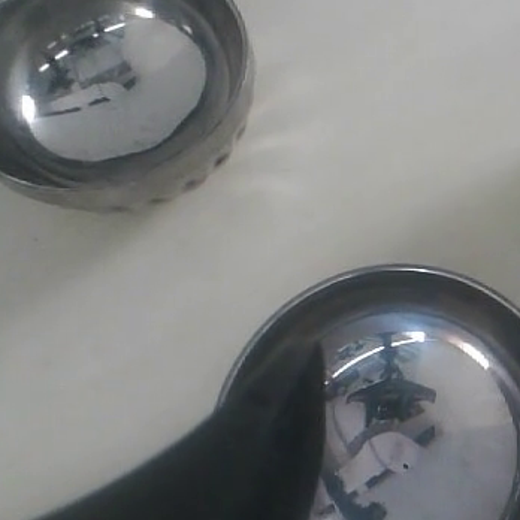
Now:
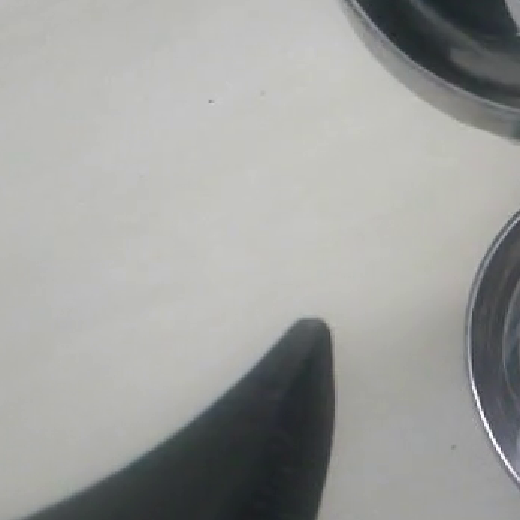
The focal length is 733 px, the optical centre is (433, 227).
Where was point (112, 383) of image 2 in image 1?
out of view
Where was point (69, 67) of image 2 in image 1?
out of view
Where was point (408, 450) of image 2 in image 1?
out of view
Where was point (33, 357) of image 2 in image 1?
out of view
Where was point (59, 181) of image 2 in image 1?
out of view
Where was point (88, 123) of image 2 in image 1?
out of view
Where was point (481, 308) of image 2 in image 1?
hidden
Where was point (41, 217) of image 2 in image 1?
out of view
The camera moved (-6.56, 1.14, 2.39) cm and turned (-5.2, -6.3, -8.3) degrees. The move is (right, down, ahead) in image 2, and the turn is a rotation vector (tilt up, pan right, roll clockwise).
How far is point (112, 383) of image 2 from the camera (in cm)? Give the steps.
In image 1: out of view, so can't triangulate
Depth ≈ 34.0 cm
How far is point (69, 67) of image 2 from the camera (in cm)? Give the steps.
In image 1: out of view, so can't triangulate
Depth ≈ 40.3 cm
